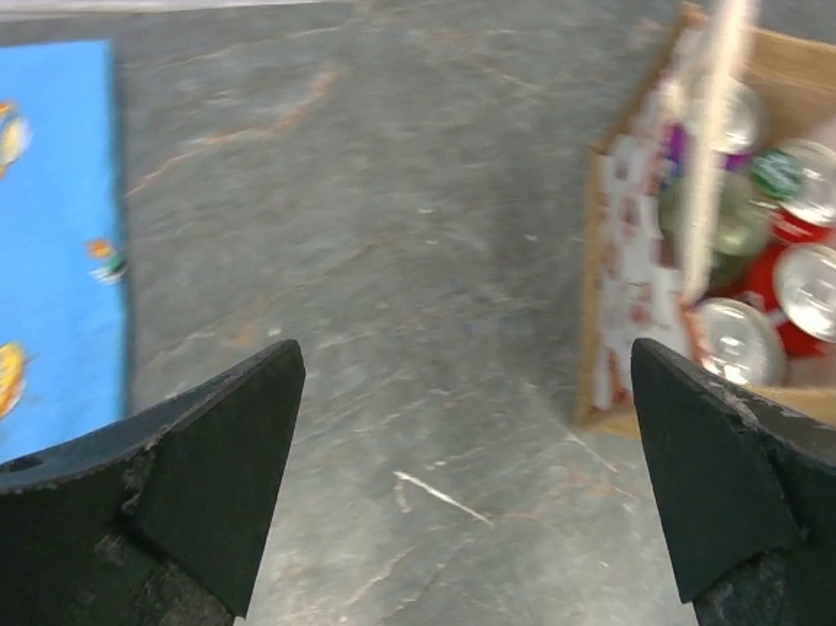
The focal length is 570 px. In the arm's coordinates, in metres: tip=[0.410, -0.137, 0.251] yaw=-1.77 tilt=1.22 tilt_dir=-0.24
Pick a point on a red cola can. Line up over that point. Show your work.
Red cola can: at (810, 291)
Where the gripper would land: (426, 424)
Gap right in the picture ≈ 0.199 m
Gap up in the picture ≈ 0.060 m
Picture right, in the arm's axes = (cos(yaw), sin(yaw)) = (cos(-1.77), sin(-1.77)) = (-0.198, -0.980)
Picture up, in the arm's axes = (-sin(yaw), cos(yaw)) = (0.980, -0.198)
Move = gap right · picture right + gap up · picture up = 0.199 · (-0.198, -0.980) + 0.060 · (0.980, -0.198) = (0.019, -0.207) m
New position = tip + move = (0.410, -0.137) + (0.019, -0.207) = (0.429, -0.344) m
Distance to move = √(0.019² + (-0.207)²) = 0.208 m
Lined up before moving (within 0.02 m)? 0.208 ≥ 0.02, so no
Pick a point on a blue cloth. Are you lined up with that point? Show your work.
Blue cloth: at (61, 291)
Where the gripper would land: (426, 424)
Gap right in the picture ≈ -0.230 m
Gap up in the picture ≈ 0.080 m
Picture right, in the arm's axes = (cos(yaw), sin(yaw)) = (cos(-1.77), sin(-1.77)) = (-0.198, -0.980)
Picture up, in the arm's axes = (-sin(yaw), cos(yaw)) = (0.980, -0.198)
Move = gap right · picture right + gap up · picture up = -0.230 · (-0.198, -0.980) + 0.080 · (0.980, -0.198) = (0.124, 0.210) m
New position = tip + move = (0.410, -0.137) + (0.124, 0.210) = (0.534, 0.073) m
Distance to move = √(0.124² + 0.210²) = 0.244 m
Lined up (within 0.02 m)? 0.244 ≥ 0.02, so no
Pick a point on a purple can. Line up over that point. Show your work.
Purple can: at (746, 125)
Where the gripper would land: (426, 424)
Gap right in the picture ≈ 0.181 m
Gap up in the picture ≈ 0.161 m
Picture right, in the arm's axes = (cos(yaw), sin(yaw)) = (cos(-1.77), sin(-1.77)) = (-0.198, -0.980)
Picture up, in the arm's axes = (-sin(yaw), cos(yaw)) = (0.980, -0.198)
Move = gap right · picture right + gap up · picture up = 0.181 · (-0.198, -0.980) + 0.161 · (0.980, -0.198) = (0.122, -0.209) m
New position = tip + move = (0.410, -0.137) + (0.122, -0.209) = (0.532, -0.346) m
Distance to move = √(0.122² + (-0.209)²) = 0.242 m
Lined up before moving (within 0.02 m)? 0.242 ≥ 0.02, so no
